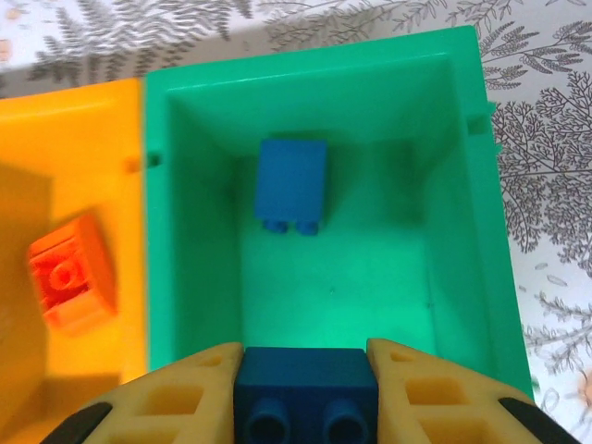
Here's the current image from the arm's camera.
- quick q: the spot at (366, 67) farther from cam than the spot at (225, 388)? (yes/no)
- Yes
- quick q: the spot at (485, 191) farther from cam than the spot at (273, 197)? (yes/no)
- No
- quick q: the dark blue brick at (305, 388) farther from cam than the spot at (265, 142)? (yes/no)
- No
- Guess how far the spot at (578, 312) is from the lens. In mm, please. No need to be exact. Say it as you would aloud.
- One hundred seventy-three millimetres
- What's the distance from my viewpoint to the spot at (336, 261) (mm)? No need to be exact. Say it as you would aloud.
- One hundred ninety-one millimetres
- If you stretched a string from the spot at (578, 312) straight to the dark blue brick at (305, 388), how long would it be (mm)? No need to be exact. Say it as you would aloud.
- One hundred sixty-nine millimetres
